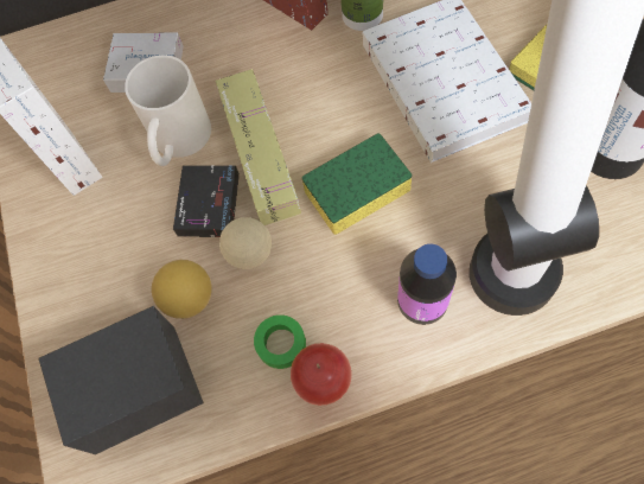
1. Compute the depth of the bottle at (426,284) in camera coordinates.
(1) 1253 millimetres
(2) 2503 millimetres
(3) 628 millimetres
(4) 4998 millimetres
3
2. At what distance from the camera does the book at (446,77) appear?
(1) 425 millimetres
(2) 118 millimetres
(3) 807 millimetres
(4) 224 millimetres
3
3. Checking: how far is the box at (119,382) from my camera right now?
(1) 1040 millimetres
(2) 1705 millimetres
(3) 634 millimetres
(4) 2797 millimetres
3
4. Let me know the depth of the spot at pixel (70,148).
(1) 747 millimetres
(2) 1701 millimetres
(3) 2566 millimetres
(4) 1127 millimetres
1
